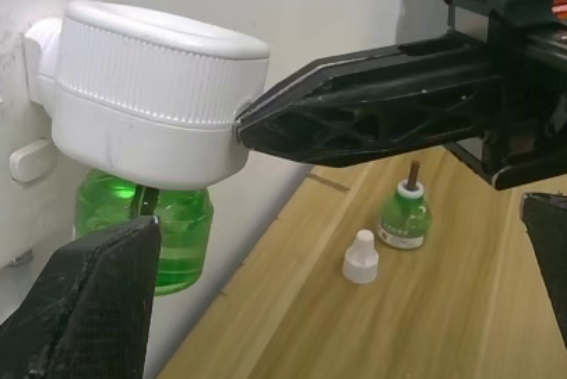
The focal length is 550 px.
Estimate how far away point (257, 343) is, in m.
0.38
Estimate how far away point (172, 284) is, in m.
0.16
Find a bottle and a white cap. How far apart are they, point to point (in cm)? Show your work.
Bottle: pixel (404, 225), depth ≈ 45.4 cm
White cap: pixel (361, 260), depth ≈ 42.5 cm
Offset in the image plane ≈ 4.6 cm
Depth offset = 45.4 - 42.5 = 2.9 cm
Total distance = √(offset in the image plane² + depth offset²) = √(4.6² + 2.9²) = 5.4 cm
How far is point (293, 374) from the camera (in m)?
0.36
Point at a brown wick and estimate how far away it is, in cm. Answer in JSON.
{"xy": [409, 179], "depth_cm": 44.6}
